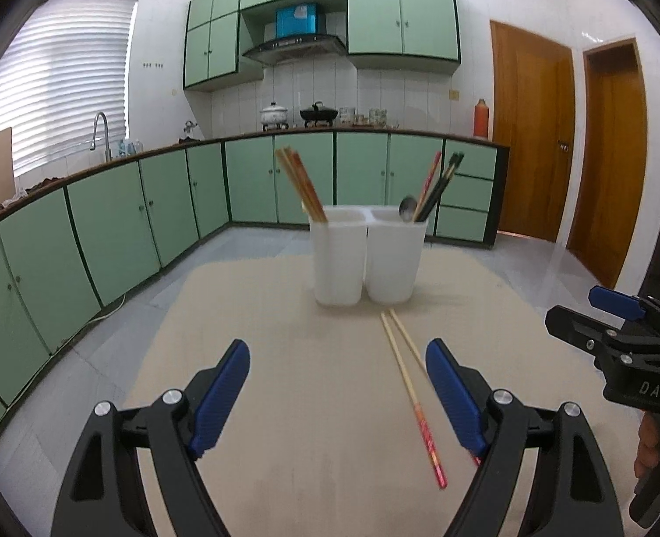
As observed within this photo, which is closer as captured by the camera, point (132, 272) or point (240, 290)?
point (240, 290)

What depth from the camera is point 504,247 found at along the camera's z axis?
1810mm

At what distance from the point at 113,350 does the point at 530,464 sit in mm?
1402

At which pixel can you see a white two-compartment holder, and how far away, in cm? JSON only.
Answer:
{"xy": [366, 259], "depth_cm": 35.3}

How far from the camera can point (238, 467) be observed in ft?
0.55

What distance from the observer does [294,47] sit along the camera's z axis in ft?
4.95

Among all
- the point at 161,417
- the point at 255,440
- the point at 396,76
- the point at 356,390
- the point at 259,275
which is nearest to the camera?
the point at 161,417

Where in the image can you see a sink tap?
(107, 139)

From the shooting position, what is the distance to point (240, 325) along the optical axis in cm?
33.4

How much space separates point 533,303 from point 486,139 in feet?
4.21

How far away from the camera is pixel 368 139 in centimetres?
163.3

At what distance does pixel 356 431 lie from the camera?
0.20 m

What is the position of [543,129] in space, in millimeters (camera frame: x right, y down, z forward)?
(1865, -1246, 1574)

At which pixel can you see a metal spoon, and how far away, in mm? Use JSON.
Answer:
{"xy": [408, 208], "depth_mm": 361}

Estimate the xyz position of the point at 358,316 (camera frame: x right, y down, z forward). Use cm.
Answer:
(3.7, 6.3, 34.9)

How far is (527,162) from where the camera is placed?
1.77 m

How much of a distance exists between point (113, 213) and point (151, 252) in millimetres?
368

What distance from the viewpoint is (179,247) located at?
1.62 metres

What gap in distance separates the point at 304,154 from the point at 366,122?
0.51 metres

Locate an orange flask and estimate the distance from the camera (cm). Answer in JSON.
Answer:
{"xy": [481, 119], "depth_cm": 158.1}

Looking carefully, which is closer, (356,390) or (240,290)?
(356,390)

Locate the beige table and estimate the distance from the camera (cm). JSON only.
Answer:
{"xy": [292, 425], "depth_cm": 20.9}
